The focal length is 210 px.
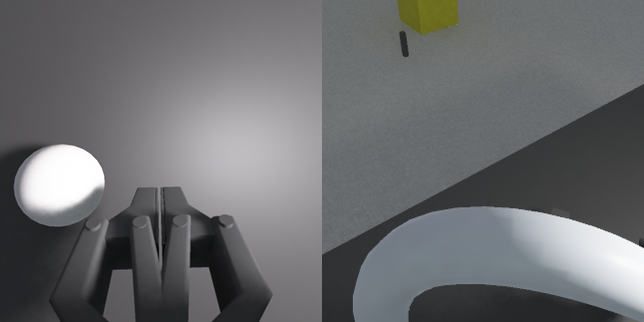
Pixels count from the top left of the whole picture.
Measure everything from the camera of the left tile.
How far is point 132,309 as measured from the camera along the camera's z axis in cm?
14.5

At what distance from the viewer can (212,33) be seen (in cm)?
15.2

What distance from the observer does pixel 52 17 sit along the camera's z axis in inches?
4.97

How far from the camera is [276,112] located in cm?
16.8

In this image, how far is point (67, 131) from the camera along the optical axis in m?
0.131

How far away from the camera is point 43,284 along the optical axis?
131mm

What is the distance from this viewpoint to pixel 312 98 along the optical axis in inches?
6.92

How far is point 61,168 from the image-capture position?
9.4cm

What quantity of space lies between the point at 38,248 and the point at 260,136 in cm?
17.5

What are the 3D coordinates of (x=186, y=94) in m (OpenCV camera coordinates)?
(0.018, -0.047, 0.149)

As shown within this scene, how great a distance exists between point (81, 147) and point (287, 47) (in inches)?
6.97

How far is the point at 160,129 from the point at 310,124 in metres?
0.131

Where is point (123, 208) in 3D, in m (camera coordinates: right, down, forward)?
(-0.025, 0.032, 0.141)

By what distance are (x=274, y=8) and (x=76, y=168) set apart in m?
0.189

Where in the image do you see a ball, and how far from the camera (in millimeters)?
(59, 185), 92 millimeters

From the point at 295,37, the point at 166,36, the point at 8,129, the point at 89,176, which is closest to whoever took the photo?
the point at 89,176

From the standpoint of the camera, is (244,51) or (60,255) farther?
(244,51)

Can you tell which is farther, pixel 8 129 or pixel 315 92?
pixel 315 92
